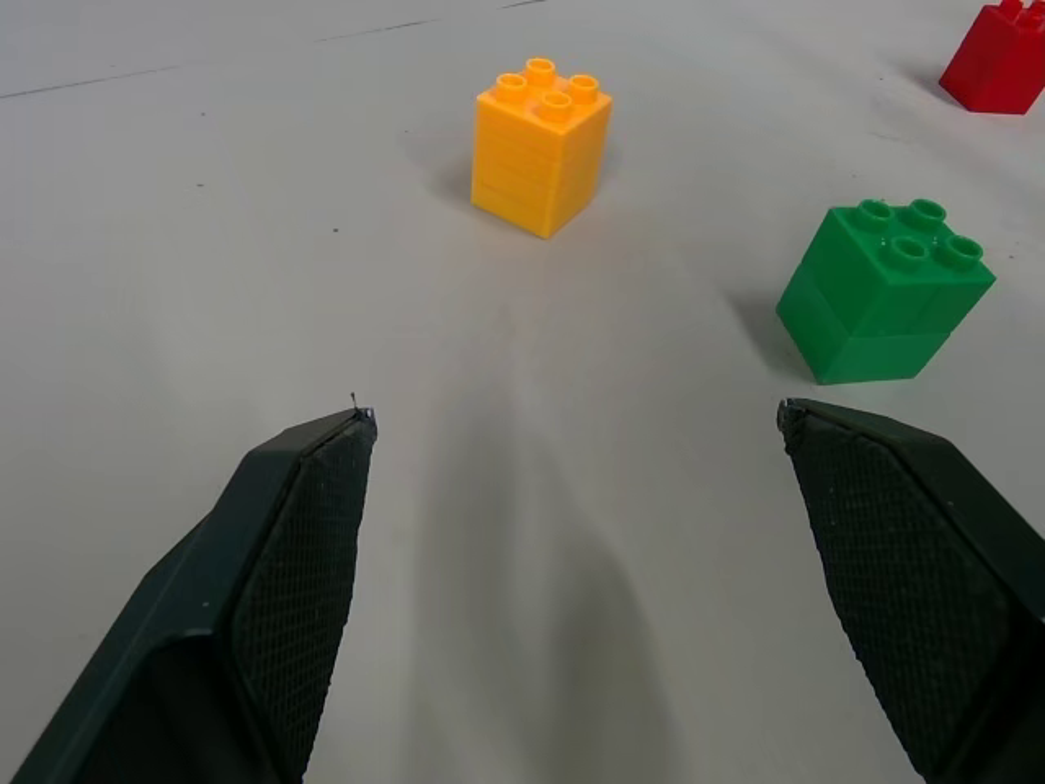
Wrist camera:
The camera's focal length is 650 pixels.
The real-world width of the yellow-orange cube is close to 0.04 m.
